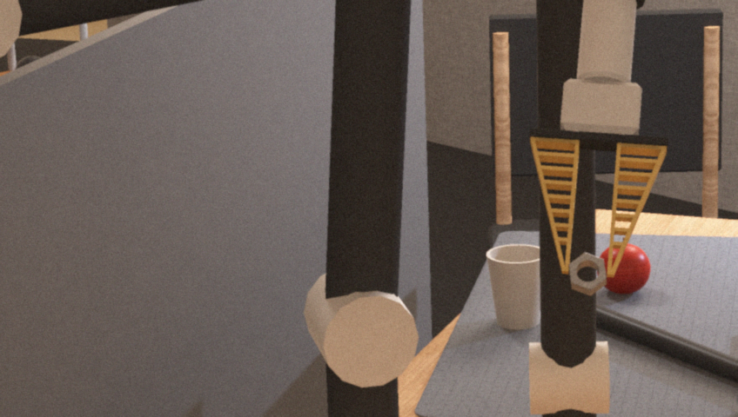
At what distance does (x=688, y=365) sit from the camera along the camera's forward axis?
2476mm

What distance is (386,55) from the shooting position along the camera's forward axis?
208.2 cm

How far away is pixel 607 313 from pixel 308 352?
41.5 cm

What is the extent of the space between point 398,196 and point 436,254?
11.120ft

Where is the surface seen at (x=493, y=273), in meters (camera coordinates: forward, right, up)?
(2.594, 0.142, -0.074)

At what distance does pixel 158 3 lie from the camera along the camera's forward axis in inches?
80.76

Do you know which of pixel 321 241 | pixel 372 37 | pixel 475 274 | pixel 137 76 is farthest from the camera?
pixel 475 274

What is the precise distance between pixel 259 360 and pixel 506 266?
318 mm

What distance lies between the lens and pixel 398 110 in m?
2.106

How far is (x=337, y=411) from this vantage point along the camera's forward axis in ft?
7.173

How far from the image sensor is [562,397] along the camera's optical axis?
85.47 inches

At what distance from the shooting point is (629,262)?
105.49 inches

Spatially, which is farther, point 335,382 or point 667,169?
point 667,169

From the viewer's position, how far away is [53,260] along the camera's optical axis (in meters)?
2.183

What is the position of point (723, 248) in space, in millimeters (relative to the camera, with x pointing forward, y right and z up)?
(2868, 449, -50)

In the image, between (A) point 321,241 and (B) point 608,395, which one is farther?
(A) point 321,241

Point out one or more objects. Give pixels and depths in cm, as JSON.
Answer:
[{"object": "cup", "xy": [515, 285], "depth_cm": 258.2}]

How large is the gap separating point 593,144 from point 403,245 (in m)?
1.392
